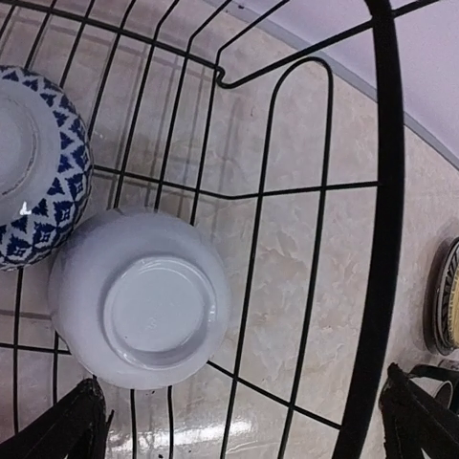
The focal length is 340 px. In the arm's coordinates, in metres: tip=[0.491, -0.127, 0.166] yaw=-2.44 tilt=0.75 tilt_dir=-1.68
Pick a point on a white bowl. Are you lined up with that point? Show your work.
White bowl: at (140, 294)
Going straight down, the gripper lands at: (153, 338)
Gap right in the image ≈ -0.006 m
Gap up in the image ≈ 0.024 m
Image right, in the arm's axes = (cos(yaw), sin(yaw)) = (cos(-2.44), sin(-2.44)) = (-0.764, -0.645)
Image up, in the arm's axes = (-sin(yaw), cos(yaw)) = (0.645, -0.764)
Move = gap right × image right + gap up × image up = -0.006 × (-0.764, -0.645) + 0.024 × (0.645, -0.764) = (0.020, -0.014) m
New position = tip + move = (0.491, -0.127) + (0.020, -0.014) = (0.511, -0.141) m
Length of the move = √(0.020² + (-0.014)²) = 0.024 m
Lined up (within 0.02 m)? 0.024 ≥ 0.02, so no
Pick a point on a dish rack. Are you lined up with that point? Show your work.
Dish rack: at (367, 368)
Going straight down, the gripper lands at: (153, 338)
Gap right in the image ≈ 0.066 m
Gap up in the image ≈ -0.009 m
Image right, in the arm's axes = (cos(yaw), sin(yaw)) = (cos(-2.44), sin(-2.44)) = (-0.764, -0.645)
Image up, in the arm's axes = (-sin(yaw), cos(yaw)) = (0.645, -0.764)
Move = gap right × image right + gap up × image up = 0.066 × (-0.764, -0.645) + (-0.009) × (0.645, -0.764) = (-0.056, -0.036) m
New position = tip + move = (0.491, -0.127) + (-0.056, -0.036) = (0.435, -0.163) m
Length of the move = √((-0.056)² + (-0.036)²) = 0.067 m
Lined up (within 0.02 m)? 0.067 ≥ 0.02, so no
